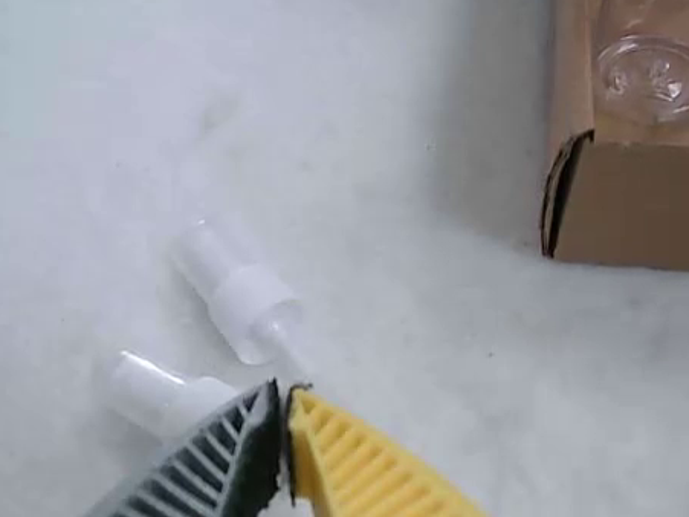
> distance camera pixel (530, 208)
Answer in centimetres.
21.0 centimetres, roughly.
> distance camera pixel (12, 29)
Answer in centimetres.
29.2 centimetres, roughly.
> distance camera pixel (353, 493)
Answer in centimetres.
10.1 centimetres, roughly.
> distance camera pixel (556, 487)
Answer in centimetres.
16.6 centimetres, roughly.
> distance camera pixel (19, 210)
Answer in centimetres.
23.6 centimetres, roughly.
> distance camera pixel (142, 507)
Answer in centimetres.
9.6 centimetres, roughly.
